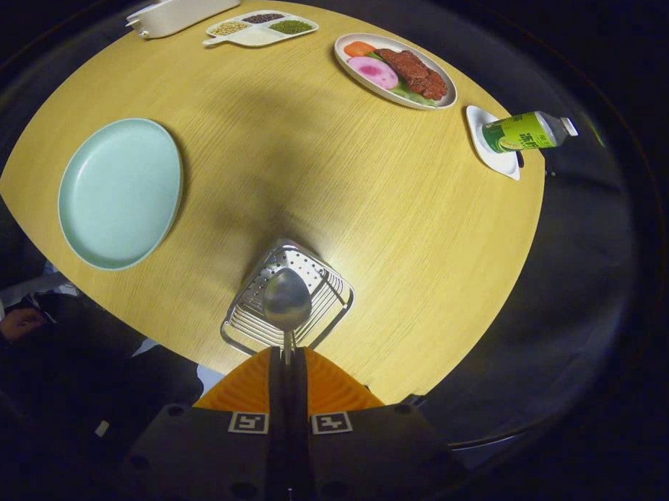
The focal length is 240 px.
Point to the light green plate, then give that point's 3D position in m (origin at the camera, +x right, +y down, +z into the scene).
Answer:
(118,195), at (-0.265, -0.086, 0.197)

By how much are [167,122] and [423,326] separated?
48.0cm

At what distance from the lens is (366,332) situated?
0.980ft

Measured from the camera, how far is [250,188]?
24.3cm

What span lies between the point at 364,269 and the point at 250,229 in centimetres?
14.4

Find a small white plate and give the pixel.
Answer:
(499, 162)

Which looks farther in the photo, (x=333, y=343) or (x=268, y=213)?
(x=333, y=343)

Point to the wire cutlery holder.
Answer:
[328,307]

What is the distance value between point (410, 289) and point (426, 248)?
65mm

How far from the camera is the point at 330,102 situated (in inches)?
9.75

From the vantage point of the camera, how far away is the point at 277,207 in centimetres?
25.3

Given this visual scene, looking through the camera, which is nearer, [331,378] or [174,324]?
[331,378]

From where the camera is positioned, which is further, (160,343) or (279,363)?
(160,343)

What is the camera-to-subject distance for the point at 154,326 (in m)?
0.235

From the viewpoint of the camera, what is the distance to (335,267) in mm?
276

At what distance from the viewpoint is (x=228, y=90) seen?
0.704ft

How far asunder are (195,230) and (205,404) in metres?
0.226

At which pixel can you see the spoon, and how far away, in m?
(286, 300), 0.155 m

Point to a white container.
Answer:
[184, 11]

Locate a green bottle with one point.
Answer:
(527, 132)

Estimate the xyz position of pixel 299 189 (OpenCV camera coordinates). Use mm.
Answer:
(-37, -78, 256)

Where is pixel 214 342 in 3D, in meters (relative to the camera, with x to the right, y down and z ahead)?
(-0.151, 0.139, 0.256)

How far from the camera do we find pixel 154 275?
22.8 centimetres
